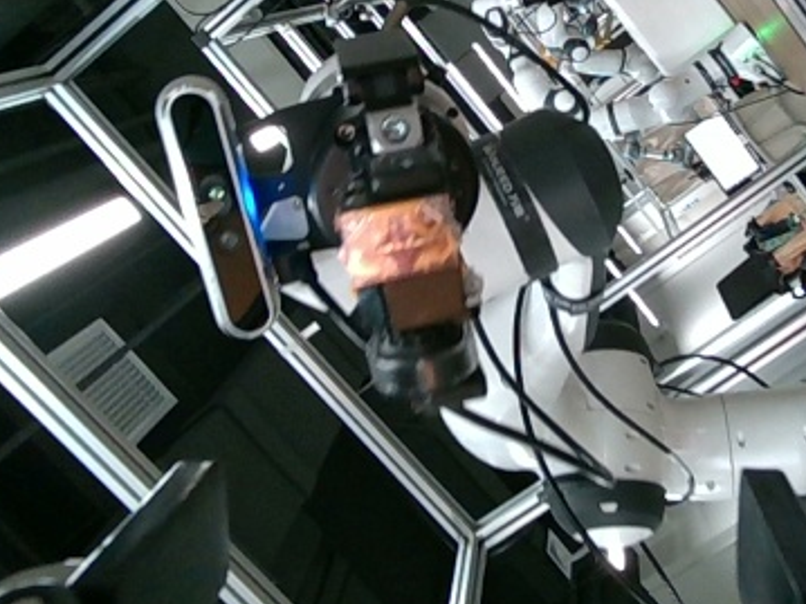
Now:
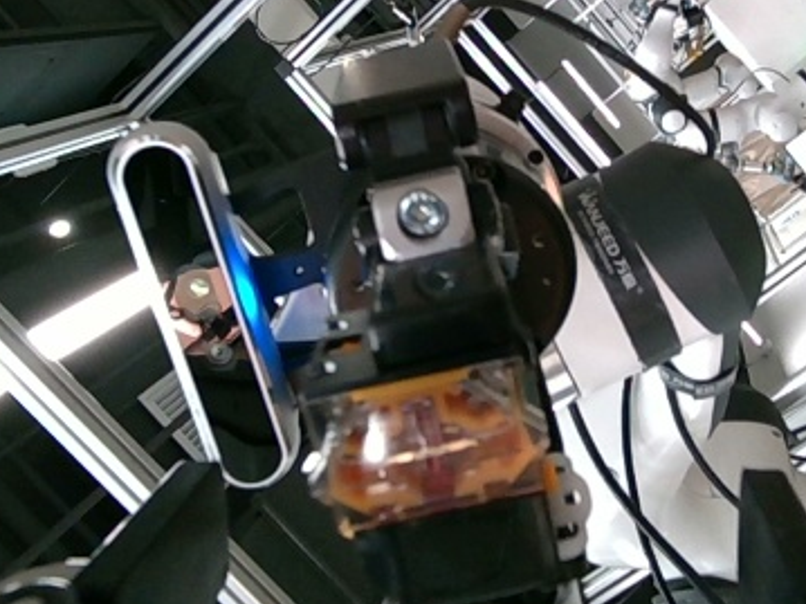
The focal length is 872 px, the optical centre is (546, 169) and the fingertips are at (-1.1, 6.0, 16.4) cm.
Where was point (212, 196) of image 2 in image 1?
[227, 129]
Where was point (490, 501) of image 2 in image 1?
[430, 273]
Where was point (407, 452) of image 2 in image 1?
[389, 244]
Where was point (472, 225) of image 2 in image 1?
[422, 136]
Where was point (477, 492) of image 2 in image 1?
[424, 268]
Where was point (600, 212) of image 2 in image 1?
[499, 159]
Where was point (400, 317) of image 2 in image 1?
[384, 176]
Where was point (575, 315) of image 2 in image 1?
[477, 234]
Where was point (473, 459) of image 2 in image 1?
[423, 250]
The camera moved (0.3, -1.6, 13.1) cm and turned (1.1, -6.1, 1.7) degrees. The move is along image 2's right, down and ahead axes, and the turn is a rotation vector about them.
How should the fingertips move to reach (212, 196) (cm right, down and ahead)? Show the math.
In image 1: (227, 129)
Lens distortion: small
Corrected for the turn = (227, 129) rotated by (-1.1, 6.1, -1.7) degrees = (328, 155)
Parallax in x = 328 - 212 = 116 px
Pixels from centre = 328 - 546 = -218 px
Depth = (focal length * move right - pixels from centre * move ahead) / parallax = (872 * 0.3 - (-218) * 13.1) / 116 = (261.6 - (-2855.8)) / 116 = 3117.4 / 116 = 26.9 cm
Right of the camera = (x - centre x) * depth / focal length = (212 - 546) * 26.9 / 872 = -10.3 cm
Down from the camera = (y - centre y) * depth / focal length = (196 - 169) * 26.9 / 872 = 0.8 cm
Offset = (right, down, depth) - fingertips = (-10.3, 0.8, 26.9) - (-1.1, 6.0, 16.4) = (-9.2, -5.2, 10.5) cm
Would closing now pinch that exact spot? no
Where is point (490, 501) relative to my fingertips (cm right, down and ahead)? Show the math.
In image 1: (430, 273)
Lens distortion: small
Corrected for the turn = (430, 273) rotated by (-1.1, 6.1, -1.7) degrees = (527, 291)
Parallax in y = 291 - 501 = -210 px
Pixels from centre = 291 - 169 = 122 px
Depth = (focal length * move down - pixels from centre * move ahead) / parallax = (872 * (-1.6) - 122 * 13.1) / (-210) = (-1395.2 - 1598.2) / (-210) = -2993.4 / (-210) = 14.3 cm
Right of the camera = (x - centre x) * depth / focal length = (490 - 546) * 14.3 / 872 = -0.9 cm
Down from the camera = (y - centre y) * depth / focal length = (501 - 169) * 14.3 / 872 = 5.4 cm
Offset = (right, down, depth) - fingertips = (-0.9, 5.4, 14.3) - (-1.1, 6.0, 16.4) = (0.2, -0.6, -2.1) cm
Would closing now pinch that exact spot? yes
